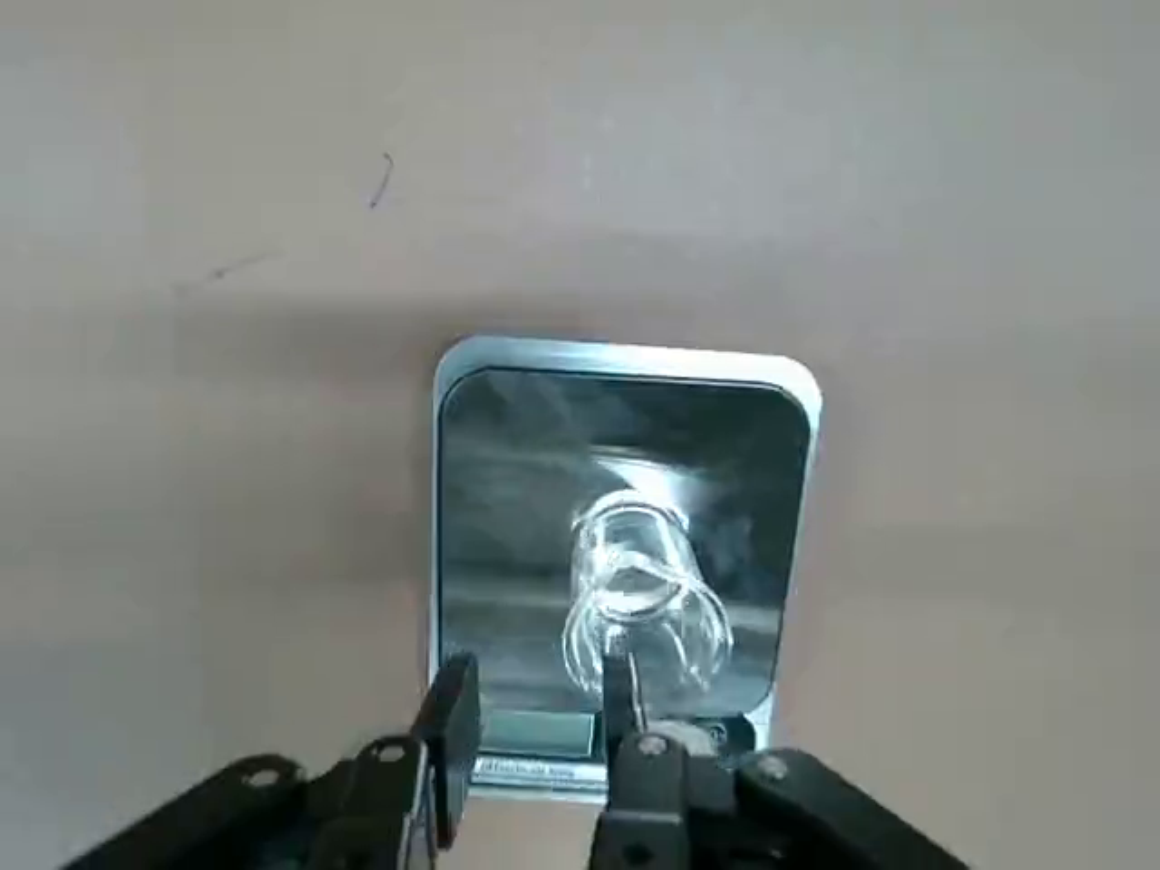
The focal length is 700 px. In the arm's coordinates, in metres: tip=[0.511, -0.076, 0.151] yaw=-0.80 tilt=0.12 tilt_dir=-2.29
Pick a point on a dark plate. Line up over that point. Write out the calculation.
Dark plate: at (508, 472)
Going straight down, the gripper lands at: (558, 507)
Gap right in the image ≈ -0.019 m
Gap up in the image ≈ 0.014 m
Image right, in the arm's axes = (cos(yaw), sin(yaw)) = (cos(-0.80), sin(-0.80)) = (0.697, -0.717)
Image up, in the arm's axes = (-sin(yaw), cos(yaw)) = (0.717, 0.697)
Move = gap right × image right + gap up × image up = -0.019 × (0.697, -0.717) + 0.014 × (0.717, 0.697) = (-0.003, 0.023) m
Goal = tip + move = (0.511, -0.076) + (-0.003, 0.023) = (0.508, -0.053) m
Length of the move = √((-0.003)² + 0.023²) = 0.023 m
Lined up before the move (within 0.02 m)? 0.023 ≥ 0.02, so no
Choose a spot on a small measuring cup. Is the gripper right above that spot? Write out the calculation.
Small measuring cup: at (646, 608)
Going straight down, the gripper lands at: (558, 507)
Gap right in the image ≈ 0.034 m
Gap up in the image ≈ -0.037 m
Image right, in the arm's axes = (cos(yaw), sin(yaw)) = (cos(-0.80), sin(-0.80)) = (0.697, -0.717)
Image up, in the arm's axes = (-sin(yaw), cos(yaw)) = (0.717, 0.697)
Move = gap right × image right + gap up × image up = 0.034 × (0.697, -0.717) + (-0.037) × (0.717, 0.697) = (-0.003, -0.050) m
Goal = tip + move = (0.511, -0.076) + (-0.003, -0.050) = (0.508, -0.126) m
Length of the move = √((-0.003)² + (-0.050)²) = 0.050 m
Lined up (within 0.02 m)? 0.050 ≥ 0.02, so no
